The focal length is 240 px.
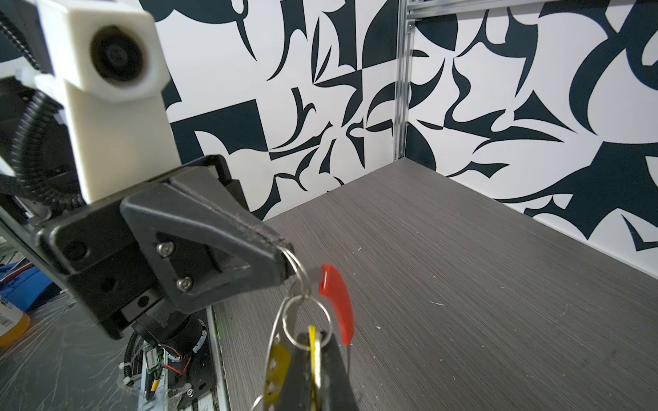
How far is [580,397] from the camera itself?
33.9 cm

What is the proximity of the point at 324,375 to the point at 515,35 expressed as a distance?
2.324ft

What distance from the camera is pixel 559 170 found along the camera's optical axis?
550mm

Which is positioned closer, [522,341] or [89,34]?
[89,34]

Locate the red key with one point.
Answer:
[337, 305]

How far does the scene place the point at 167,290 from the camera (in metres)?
0.126

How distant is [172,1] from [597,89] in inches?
31.33

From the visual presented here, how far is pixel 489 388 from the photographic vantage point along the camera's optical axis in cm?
35.2

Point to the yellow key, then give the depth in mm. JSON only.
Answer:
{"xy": [312, 334], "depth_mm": 88}

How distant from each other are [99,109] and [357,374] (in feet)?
1.378

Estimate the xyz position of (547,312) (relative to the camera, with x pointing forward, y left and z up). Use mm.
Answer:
(426, -359, -165)

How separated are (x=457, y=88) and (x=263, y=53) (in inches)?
20.24

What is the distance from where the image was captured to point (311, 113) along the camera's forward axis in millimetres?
707

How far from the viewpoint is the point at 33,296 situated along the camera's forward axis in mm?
523

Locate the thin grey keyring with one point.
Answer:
(284,321)

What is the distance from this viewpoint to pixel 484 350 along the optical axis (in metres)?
0.389

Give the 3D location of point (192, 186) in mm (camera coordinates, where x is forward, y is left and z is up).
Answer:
(121, 71, 9)

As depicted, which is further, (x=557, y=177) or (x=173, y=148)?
(x=557, y=177)

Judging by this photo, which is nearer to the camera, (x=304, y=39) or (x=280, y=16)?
(x=280, y=16)

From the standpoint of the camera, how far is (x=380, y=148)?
2.960ft
